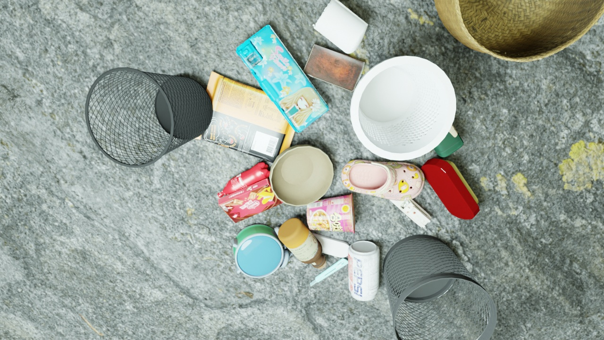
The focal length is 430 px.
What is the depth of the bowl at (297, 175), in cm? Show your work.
Endpoints: (269, 175), (333, 175)
True span ~ 15.2 cm
Apparent span = 333 - 269 = 64 px
Distance = focal length * true span / apparent span = 430 * 15.2 / 64 = 102.1 cm
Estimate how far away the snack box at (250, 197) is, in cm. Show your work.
Endpoints: (224, 211), (272, 191)
True span ~ 12.7 cm
Apparent span = sqrt((272 - 224)**2 + (211 - 191)**2) = 52 px
Distance = focal length * true span / apparent span = 430 * 12.7 / 52 = 105.0 cm
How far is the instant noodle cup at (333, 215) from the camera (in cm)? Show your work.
Endpoints: (306, 212), (353, 212)
True span ~ 11.5 cm
Apparent span = 353 - 306 = 47 px
Distance = focal length * true span / apparent span = 430 * 11.5 / 47 = 105.2 cm
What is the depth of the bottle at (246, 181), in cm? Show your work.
Endpoints: (217, 193), (269, 171)
True span ~ 13.6 cm
Apparent span = sqrt((269 - 217)**2 + (193 - 171)**2) = 56 px
Distance = focal length * true span / apparent span = 430 * 13.6 / 56 = 104.4 cm
